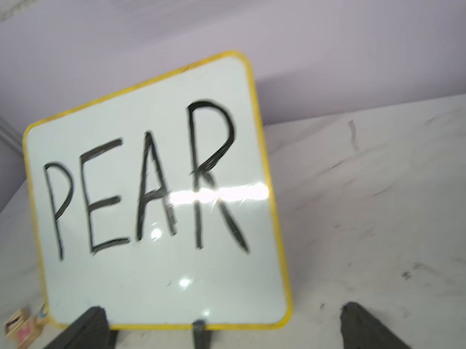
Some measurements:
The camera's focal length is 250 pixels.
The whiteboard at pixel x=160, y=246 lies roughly twenty-two centimetres from the fingertips.
